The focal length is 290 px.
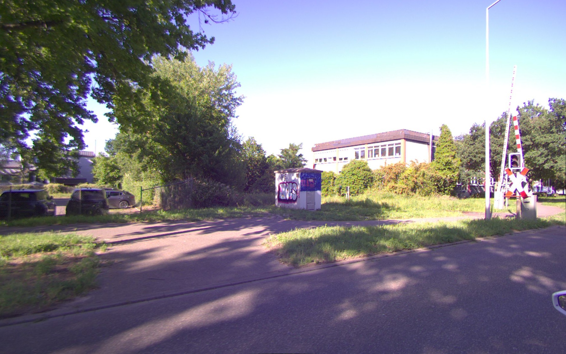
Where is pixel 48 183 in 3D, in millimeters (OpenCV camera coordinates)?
(-38709, 594, 47511)

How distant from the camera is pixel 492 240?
26.1ft

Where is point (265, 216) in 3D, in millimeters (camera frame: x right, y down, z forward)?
(-849, 1536, 12484)

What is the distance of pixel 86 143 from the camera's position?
882 centimetres

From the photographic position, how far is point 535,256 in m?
6.25

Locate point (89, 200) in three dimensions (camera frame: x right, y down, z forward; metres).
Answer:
(-10.41, 1.08, 15.46)

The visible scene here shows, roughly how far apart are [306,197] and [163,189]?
1324 centimetres

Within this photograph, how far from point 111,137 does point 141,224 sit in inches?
2377

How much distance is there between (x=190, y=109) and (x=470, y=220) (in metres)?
16.7

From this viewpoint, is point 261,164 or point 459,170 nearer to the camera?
point 459,170

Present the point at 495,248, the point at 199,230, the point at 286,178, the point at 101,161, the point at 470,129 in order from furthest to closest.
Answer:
1. the point at 101,161
2. the point at 470,129
3. the point at 286,178
4. the point at 199,230
5. the point at 495,248

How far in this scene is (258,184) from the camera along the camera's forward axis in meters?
51.0

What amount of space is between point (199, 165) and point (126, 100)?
11.7 meters

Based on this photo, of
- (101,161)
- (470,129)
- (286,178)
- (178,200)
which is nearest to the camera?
(286,178)

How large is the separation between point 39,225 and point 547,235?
1562cm

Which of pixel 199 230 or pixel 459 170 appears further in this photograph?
pixel 459 170

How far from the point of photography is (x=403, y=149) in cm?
3817

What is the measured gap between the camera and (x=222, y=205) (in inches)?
679

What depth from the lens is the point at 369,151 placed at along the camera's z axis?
43.0 meters

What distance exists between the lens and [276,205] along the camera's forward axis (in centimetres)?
1814

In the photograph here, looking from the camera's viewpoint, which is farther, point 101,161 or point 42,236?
point 101,161

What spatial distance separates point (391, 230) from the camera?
837 centimetres

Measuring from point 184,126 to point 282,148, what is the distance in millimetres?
28810
